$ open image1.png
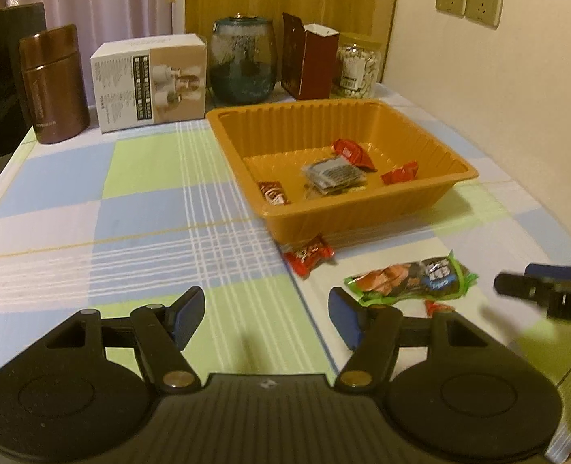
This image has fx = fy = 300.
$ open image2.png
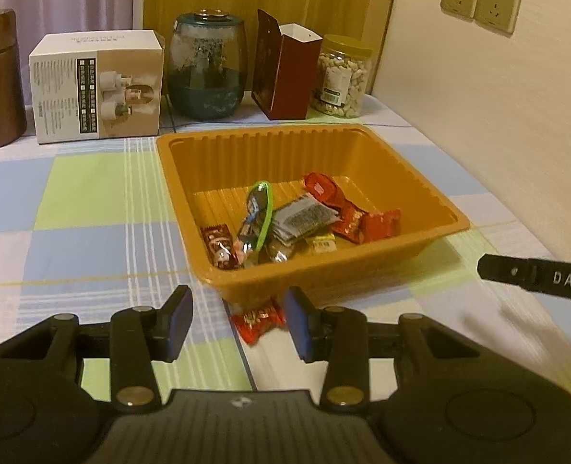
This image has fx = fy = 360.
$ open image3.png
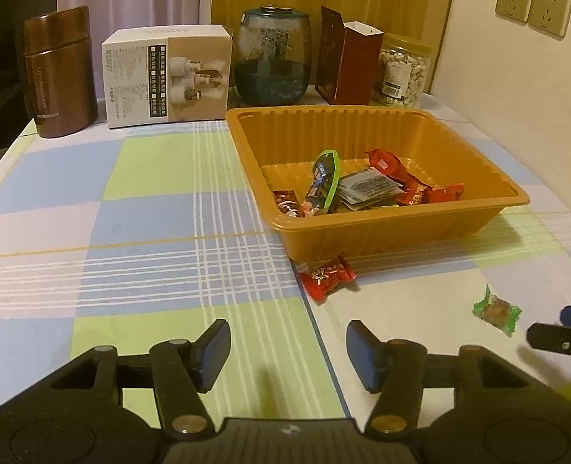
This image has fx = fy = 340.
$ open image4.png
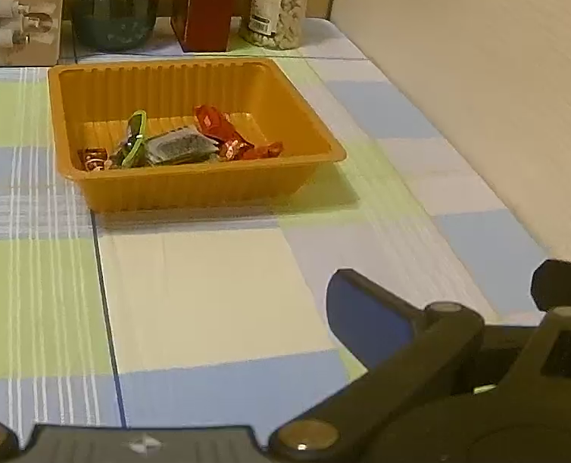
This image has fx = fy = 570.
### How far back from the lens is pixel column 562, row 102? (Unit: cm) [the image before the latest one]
About 38.5 centimetres.

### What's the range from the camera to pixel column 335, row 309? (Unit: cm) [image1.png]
12.7 centimetres.

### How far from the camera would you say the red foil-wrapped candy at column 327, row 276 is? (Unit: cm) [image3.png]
That's 25.3 centimetres.

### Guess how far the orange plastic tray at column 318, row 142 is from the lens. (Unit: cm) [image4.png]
It's roughly 57.5 centimetres from the lens.

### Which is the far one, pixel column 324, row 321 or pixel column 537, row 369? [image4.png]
Pixel column 324, row 321 is more distant.

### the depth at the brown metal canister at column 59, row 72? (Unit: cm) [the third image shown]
37.0 centimetres from the camera.

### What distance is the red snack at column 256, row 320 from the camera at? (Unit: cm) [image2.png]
Around 26.7 centimetres.

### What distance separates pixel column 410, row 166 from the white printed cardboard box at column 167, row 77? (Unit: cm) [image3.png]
Close to 35.5 centimetres.

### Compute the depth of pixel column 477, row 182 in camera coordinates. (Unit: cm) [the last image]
Pixel column 477, row 182 sits about 68.6 centimetres away.

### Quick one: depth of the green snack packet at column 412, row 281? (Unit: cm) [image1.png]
23.6 centimetres.

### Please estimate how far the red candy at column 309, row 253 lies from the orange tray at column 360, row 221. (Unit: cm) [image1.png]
approx 7.3 centimetres

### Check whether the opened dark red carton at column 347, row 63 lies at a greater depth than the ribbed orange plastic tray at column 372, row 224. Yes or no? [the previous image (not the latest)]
yes

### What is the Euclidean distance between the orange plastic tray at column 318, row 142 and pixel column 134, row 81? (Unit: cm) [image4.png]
Roughly 22.3 centimetres.

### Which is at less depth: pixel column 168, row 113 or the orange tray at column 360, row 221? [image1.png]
The orange tray at column 360, row 221 is the nearer one.

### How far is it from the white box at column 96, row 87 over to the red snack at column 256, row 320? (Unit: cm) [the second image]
36.1 centimetres or so.

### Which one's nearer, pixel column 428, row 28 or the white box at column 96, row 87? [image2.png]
The nearer one is the white box at column 96, row 87.

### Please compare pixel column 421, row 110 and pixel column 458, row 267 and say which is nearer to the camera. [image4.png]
Pixel column 458, row 267, by the look of it.

